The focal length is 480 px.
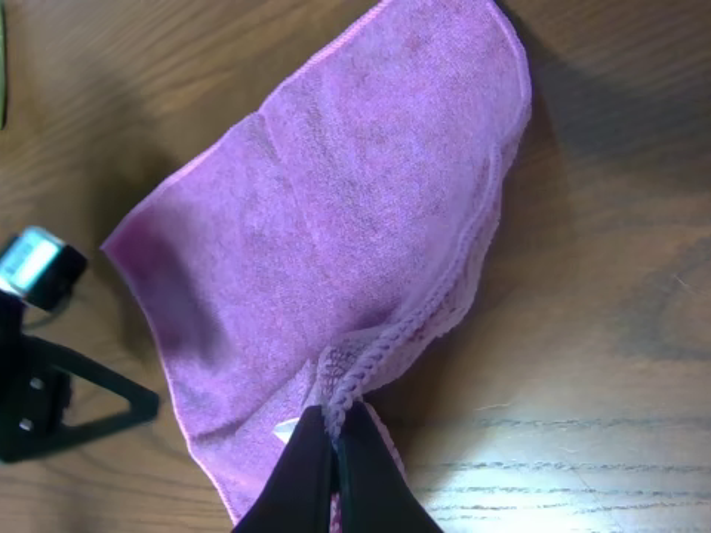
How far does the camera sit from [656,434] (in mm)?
200

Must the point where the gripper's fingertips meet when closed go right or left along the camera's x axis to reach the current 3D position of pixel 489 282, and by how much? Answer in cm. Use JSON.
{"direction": "right", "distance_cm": 6.9}

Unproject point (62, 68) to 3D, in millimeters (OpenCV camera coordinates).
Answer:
(-269, -182, 421)

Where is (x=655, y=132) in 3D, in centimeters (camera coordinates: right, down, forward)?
(12.1, -5.4, 20.1)

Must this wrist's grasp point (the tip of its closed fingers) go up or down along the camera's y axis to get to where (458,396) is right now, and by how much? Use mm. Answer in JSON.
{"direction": "down", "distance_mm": 29}

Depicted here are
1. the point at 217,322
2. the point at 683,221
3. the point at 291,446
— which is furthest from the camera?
the point at 217,322

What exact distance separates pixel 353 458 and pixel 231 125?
0.938 ft

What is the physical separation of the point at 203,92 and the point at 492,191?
0.720 feet

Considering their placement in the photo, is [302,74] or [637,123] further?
[302,74]

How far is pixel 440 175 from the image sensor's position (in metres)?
0.24

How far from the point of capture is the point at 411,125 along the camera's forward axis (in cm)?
24.6

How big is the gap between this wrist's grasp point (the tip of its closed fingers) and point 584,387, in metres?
0.16

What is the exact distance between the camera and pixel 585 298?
0.21 metres

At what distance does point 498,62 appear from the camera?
225 millimetres

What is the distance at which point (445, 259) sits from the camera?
0.762 feet

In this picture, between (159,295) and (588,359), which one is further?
(159,295)

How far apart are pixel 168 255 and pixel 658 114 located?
0.29 metres

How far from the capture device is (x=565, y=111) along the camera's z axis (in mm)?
217

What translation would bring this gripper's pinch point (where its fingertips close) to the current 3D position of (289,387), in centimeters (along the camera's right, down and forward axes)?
(-3.2, 3.6, 18.3)

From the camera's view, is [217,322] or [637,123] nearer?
[637,123]

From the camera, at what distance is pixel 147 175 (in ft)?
1.18

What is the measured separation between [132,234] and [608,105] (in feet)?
1.02

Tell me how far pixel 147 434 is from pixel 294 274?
19.0cm

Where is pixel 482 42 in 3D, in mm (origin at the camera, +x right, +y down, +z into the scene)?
(59, -106, 229)

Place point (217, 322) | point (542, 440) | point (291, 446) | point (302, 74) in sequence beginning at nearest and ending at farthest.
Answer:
point (291, 446), point (542, 440), point (302, 74), point (217, 322)

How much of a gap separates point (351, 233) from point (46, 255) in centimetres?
17.9

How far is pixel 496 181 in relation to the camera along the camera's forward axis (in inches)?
8.67
